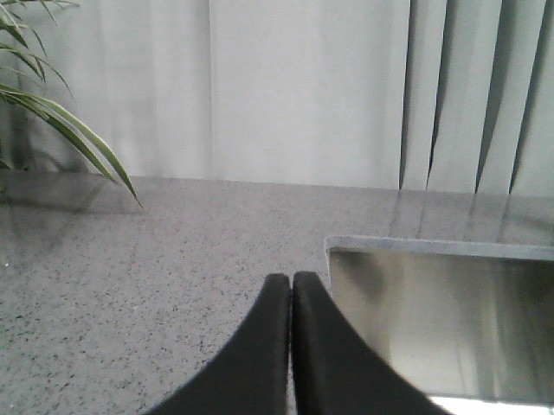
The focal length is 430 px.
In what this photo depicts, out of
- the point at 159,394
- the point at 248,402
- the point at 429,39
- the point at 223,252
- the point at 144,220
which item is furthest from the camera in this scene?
the point at 429,39

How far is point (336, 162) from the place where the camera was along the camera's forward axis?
0.61 meters

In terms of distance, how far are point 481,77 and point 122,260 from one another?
489 mm

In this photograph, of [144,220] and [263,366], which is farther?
[144,220]

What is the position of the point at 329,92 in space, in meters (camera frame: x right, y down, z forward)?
(0.086, -0.132, 0.583)

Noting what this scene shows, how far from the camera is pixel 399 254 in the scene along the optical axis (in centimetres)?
45.7

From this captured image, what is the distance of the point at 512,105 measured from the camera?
0.56m

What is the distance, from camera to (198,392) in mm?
61

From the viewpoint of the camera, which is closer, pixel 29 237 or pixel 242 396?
pixel 242 396

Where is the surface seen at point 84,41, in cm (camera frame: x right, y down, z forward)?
(-24.6, -19.9, 58.1)

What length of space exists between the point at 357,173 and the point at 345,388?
568mm

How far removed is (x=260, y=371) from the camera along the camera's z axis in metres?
0.07

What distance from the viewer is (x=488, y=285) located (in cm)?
46.1

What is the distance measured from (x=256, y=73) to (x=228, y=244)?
0.864 ft

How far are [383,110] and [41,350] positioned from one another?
18.99 inches

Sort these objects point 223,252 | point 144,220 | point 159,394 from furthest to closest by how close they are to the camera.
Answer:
1. point 144,220
2. point 223,252
3. point 159,394

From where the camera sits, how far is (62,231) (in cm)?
44.4

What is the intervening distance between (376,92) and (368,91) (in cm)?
1.2

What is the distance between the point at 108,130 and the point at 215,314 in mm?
395

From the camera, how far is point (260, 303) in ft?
0.30

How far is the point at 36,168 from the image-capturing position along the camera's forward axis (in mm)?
630

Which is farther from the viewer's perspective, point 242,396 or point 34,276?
point 34,276

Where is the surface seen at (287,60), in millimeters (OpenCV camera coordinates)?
(29, -172, 573)
